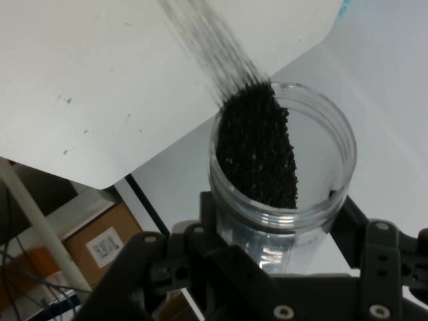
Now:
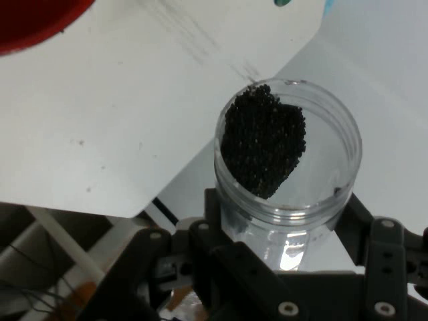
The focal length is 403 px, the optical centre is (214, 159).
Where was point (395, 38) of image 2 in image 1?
[396, 62]
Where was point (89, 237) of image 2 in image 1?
[49, 201]
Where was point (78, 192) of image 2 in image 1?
[54, 153]
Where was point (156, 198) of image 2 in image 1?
[130, 175]
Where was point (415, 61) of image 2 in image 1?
[411, 88]
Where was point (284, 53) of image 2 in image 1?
[289, 53]
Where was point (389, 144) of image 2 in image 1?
[369, 164]
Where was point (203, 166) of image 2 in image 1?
[183, 151]
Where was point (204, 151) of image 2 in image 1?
[186, 136]
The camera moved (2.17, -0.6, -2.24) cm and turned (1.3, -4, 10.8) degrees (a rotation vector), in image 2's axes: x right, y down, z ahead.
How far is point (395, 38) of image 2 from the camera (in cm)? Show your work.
Match in image 1: (396, 62)
Lens distortion: small
Corrected for the turn = (396, 62) rotated by (-1.3, 4, -10.8) degrees = (408, 33)
Shift in x = 408 − 395 = 13 px
Pixels from centre = 408 − 214 = 194 px
Depth = (focal length × move right − pixels from centre × move ahead) ÷ shift = (403 × 2.17 − 194 × (-2.24)) ÷ 13 = (874.51 − (-434.56)) ÷ 13 = 1309.07 ÷ 13 = 100.7 cm
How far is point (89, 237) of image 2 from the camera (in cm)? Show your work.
Match in image 1: (49, 201)
Lens distortion: small
Corrected for the turn = (49, 201) rotated by (-1.3, 4, -10.8) degrees = (92, 236)
Shift in x = 92 − 89 = 3 px, too small to triangulate
Estimated depth ≈ 134.4 cm
